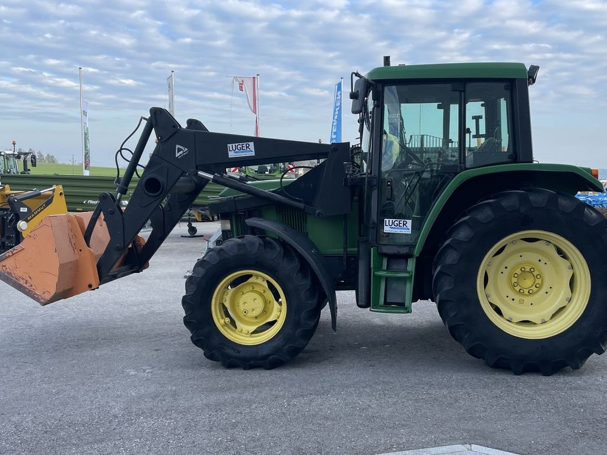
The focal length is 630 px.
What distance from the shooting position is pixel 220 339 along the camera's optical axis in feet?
17.1

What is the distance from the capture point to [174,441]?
3786 millimetres

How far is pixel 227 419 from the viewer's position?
4.10 meters

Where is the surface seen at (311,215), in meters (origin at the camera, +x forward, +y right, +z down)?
(5.59, 0.07, -0.11)

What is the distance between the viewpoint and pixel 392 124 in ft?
17.1

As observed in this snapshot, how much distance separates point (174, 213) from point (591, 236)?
3.83 meters

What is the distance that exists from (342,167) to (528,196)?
157 cm

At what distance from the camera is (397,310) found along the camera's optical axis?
514cm

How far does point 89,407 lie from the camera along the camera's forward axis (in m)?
4.41

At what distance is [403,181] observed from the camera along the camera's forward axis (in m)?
5.27

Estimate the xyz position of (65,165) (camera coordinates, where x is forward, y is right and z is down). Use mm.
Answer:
(76629, -28843, -7544)

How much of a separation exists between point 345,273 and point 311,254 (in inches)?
23.9

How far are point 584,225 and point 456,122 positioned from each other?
4.25 feet

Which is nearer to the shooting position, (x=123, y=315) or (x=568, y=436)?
(x=568, y=436)

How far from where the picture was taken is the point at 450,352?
5.64 m

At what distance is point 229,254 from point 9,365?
222 cm

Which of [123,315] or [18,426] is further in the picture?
[123,315]

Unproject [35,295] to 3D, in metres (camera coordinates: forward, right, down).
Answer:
(5.72, -2.44, 0.62)

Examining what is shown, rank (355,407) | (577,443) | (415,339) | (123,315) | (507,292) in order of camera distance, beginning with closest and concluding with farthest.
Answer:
(577,443)
(355,407)
(507,292)
(415,339)
(123,315)

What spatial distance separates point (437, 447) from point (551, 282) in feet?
6.92

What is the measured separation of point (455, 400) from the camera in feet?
14.2

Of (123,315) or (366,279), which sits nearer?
(366,279)

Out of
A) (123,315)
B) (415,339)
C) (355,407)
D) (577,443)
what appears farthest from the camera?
(123,315)
